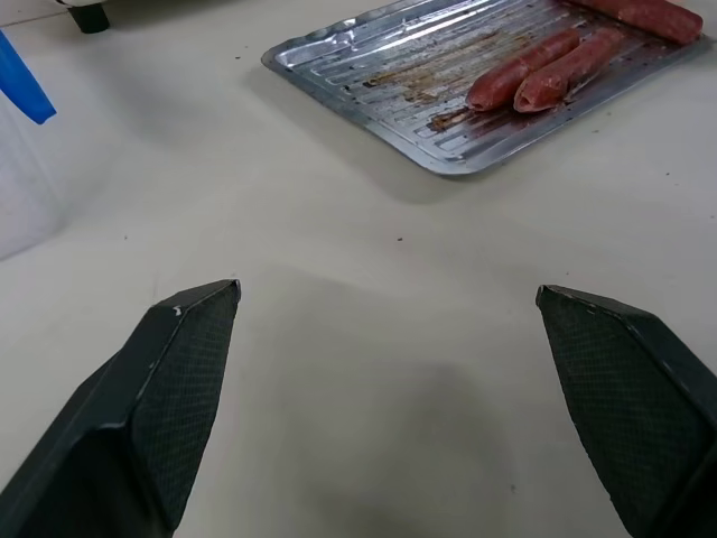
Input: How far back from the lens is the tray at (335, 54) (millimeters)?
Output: 235 millimetres
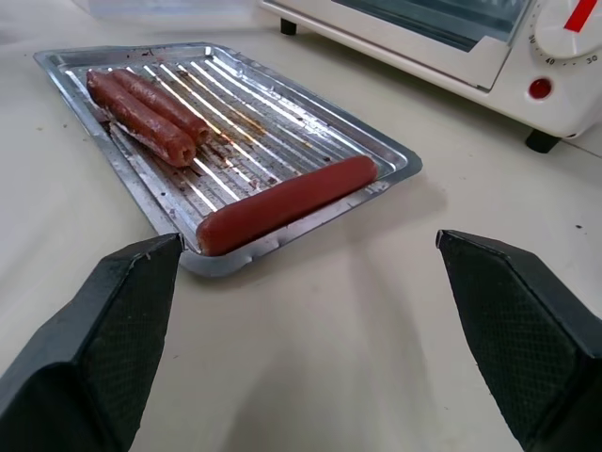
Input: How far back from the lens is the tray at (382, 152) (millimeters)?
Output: 211 millimetres
